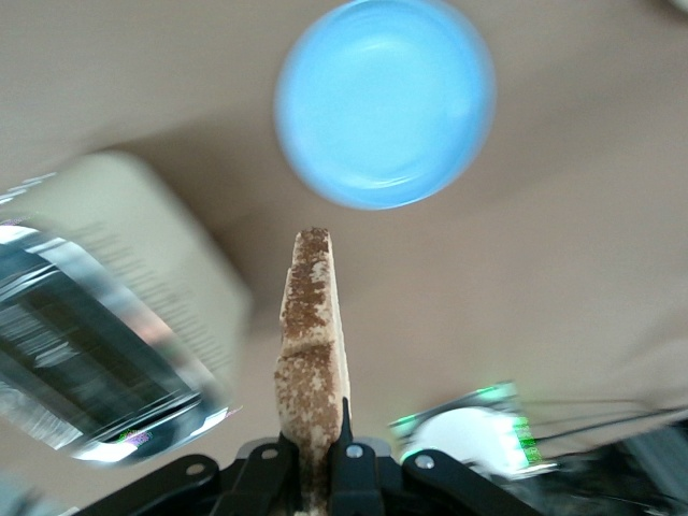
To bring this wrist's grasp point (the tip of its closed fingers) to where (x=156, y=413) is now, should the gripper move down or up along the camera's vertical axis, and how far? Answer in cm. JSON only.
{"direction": "down", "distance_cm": 7.0}

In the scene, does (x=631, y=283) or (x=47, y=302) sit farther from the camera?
(x=631, y=283)

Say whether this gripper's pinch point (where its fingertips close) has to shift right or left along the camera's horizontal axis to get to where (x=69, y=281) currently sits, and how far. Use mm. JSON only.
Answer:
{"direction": "left", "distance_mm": 184}

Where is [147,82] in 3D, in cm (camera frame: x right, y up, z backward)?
(-18.9, 17.1, -39.2)

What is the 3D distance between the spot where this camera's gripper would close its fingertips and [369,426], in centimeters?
54.6

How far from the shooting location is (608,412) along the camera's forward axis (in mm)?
709

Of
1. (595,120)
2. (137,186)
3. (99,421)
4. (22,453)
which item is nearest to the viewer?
(99,421)

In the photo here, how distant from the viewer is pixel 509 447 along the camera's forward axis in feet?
2.07

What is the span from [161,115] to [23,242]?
0.19 metres

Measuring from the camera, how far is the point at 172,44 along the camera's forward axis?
1.242ft

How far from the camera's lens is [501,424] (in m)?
0.66

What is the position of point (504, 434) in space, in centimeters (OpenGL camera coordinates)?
(25.0, -27.4, -65.7)

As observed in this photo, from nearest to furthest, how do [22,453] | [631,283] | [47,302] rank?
1. [47,302]
2. [631,283]
3. [22,453]

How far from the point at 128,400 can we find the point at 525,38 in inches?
19.59

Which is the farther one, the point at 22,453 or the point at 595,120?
the point at 22,453

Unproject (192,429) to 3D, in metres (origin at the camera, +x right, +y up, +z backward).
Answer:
(-0.141, -0.153, -0.378)

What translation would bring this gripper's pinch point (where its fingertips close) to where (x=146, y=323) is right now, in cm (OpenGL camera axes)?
(-14.5, 1.6, -15.6)

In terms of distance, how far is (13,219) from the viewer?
0.893 feet

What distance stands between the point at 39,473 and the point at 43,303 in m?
0.53

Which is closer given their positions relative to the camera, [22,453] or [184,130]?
[184,130]

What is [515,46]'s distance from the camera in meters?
0.41

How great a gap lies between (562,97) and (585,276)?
0.25 m

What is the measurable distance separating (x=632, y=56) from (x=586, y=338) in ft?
1.25

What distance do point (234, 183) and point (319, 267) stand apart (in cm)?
31.8

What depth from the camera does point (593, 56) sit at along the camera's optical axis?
16.45 inches

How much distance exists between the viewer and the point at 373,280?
52.8cm

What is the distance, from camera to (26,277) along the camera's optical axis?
0.28 meters
